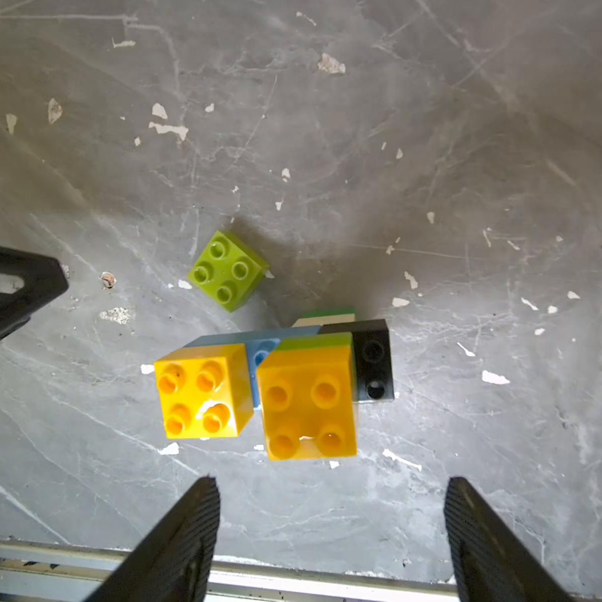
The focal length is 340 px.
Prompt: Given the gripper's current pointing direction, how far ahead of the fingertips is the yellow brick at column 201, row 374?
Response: 40 mm

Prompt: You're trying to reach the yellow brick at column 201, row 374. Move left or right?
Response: Left

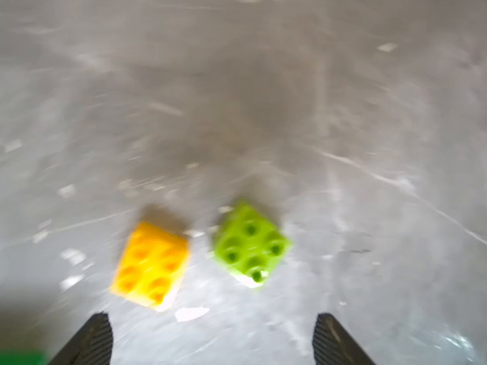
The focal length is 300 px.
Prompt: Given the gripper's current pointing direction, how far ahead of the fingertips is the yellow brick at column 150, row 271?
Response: 54 mm

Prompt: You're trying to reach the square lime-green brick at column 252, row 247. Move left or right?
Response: Right

